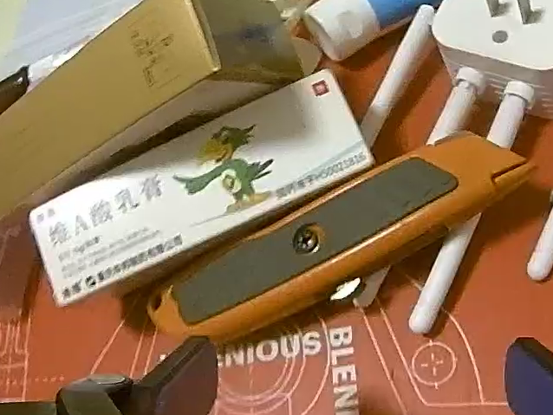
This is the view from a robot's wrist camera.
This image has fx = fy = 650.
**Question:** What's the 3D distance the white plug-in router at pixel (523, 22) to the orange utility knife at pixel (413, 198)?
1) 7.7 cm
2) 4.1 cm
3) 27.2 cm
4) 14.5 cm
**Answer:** 1)

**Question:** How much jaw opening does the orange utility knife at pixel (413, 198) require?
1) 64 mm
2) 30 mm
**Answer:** 2)

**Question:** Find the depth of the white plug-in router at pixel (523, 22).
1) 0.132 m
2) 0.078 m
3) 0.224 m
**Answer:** 3)

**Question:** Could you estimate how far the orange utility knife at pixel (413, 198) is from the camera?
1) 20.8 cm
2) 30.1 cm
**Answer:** 1)

